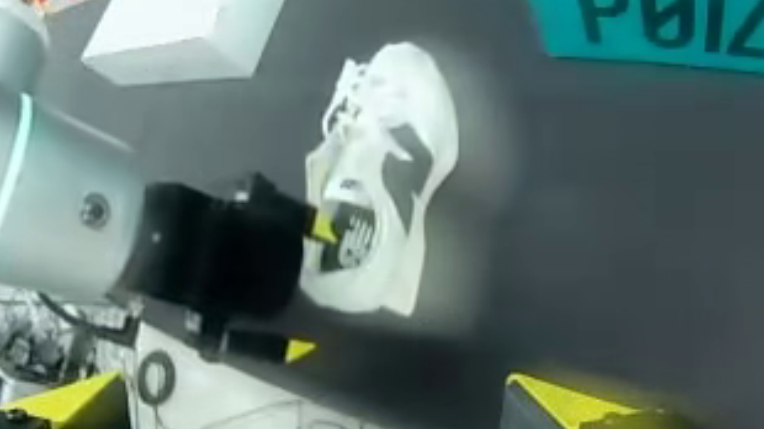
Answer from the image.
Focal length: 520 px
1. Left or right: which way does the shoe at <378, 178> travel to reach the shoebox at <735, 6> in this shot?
right
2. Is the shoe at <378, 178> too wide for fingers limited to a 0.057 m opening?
Yes
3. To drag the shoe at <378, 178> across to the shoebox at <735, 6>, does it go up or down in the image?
up
